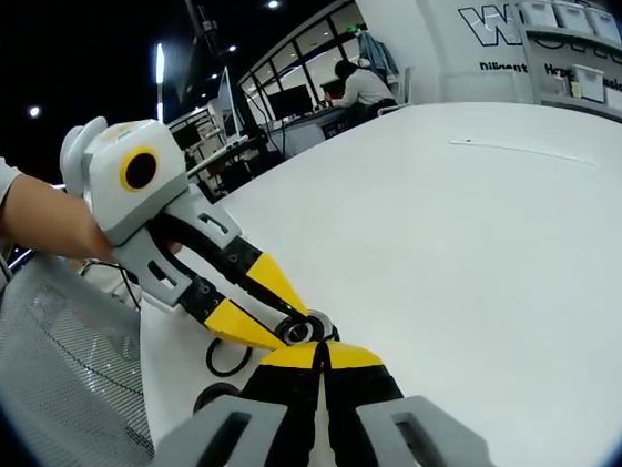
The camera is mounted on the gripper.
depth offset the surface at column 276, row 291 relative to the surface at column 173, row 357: -3 centimetres
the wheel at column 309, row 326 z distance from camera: 14 centimetres
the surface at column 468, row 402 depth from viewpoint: 7 centimetres
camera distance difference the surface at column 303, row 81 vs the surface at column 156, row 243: 333 centimetres
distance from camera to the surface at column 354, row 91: 171 centimetres
